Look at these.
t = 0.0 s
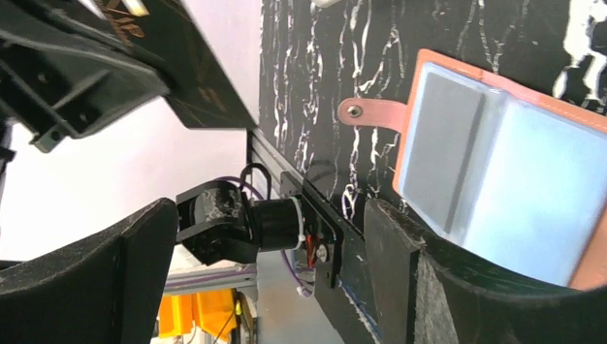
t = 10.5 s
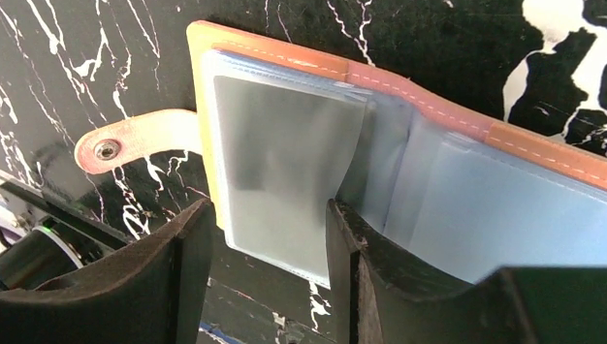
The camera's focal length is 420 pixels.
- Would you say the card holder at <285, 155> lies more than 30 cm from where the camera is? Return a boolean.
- False
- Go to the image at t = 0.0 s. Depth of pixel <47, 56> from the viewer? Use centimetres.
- Somewhere near 22.2 cm.
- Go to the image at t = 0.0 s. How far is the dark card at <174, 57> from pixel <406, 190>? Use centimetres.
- My estimate is 17.7 cm.
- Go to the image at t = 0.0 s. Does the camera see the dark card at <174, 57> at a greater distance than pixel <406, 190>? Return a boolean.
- False
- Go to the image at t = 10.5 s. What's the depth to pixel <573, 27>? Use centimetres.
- Roughly 8.9 cm.
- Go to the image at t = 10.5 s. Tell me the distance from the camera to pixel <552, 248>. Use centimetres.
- Its depth is about 11.1 cm.
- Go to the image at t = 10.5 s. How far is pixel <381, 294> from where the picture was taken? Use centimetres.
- Around 6.9 cm.
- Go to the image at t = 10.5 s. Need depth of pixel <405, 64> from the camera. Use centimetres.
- Estimated at 11.3 cm.
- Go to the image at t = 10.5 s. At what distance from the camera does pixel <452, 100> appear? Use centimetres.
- About 11.2 cm from the camera.
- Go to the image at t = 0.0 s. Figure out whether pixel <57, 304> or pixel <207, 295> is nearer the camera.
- Pixel <57, 304> is in front.
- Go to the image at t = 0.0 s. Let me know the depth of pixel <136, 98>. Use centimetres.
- It's 21.7 cm away.
